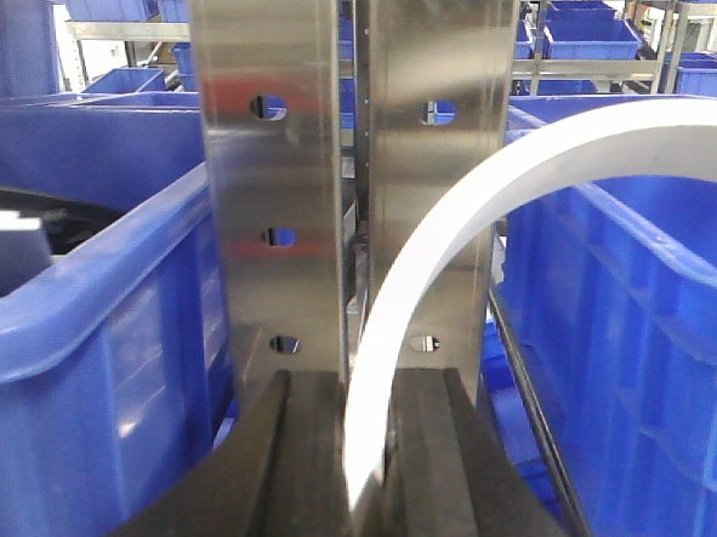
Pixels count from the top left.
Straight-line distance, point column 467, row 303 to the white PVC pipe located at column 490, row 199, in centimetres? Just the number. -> 15.6
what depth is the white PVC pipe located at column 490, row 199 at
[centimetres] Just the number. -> 11.1
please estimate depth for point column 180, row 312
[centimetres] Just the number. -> 27.2
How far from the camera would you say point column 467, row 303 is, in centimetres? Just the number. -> 26.3
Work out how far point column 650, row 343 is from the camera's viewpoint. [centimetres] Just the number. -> 25.7
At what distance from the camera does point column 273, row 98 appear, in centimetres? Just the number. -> 19.8
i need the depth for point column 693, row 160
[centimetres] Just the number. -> 12.9
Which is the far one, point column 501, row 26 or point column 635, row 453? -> point column 635, row 453
